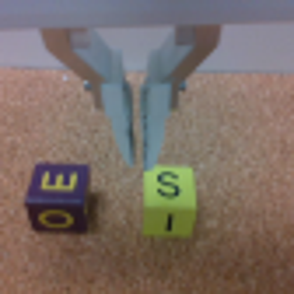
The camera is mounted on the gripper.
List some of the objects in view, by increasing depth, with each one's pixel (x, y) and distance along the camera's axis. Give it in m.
purple letter cube: [57, 197], 0.229 m
yellow letter cube: [169, 194], 0.237 m

